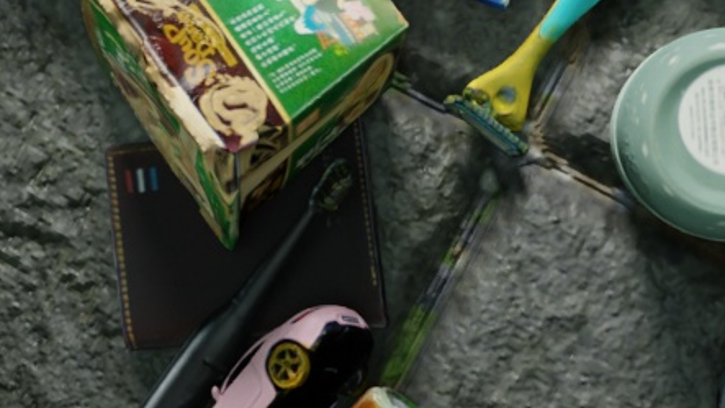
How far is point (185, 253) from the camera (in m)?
0.677
